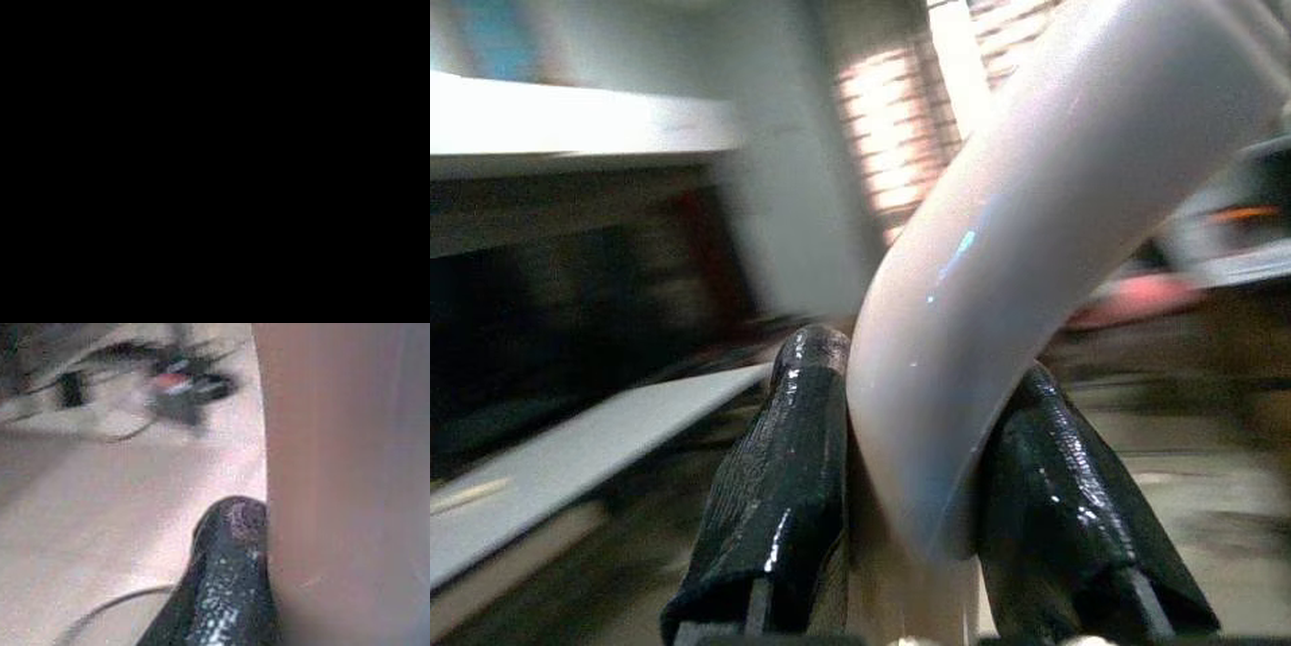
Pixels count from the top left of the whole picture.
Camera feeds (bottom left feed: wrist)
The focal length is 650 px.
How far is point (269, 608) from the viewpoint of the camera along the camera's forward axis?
2.84 inches

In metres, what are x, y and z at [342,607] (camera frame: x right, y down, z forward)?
(0.013, 0.012, 0.065)

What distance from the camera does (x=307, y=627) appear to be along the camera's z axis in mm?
68

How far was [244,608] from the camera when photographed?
0.070 metres

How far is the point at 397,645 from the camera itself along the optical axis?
6.8 cm

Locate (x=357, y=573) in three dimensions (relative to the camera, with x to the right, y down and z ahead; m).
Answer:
(0.014, 0.009, 0.062)

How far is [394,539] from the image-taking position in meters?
0.060

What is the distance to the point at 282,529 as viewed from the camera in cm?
6.6

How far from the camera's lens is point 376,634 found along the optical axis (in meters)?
0.066

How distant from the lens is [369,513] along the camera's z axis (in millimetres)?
58

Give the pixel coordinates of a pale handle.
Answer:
[396, 412]
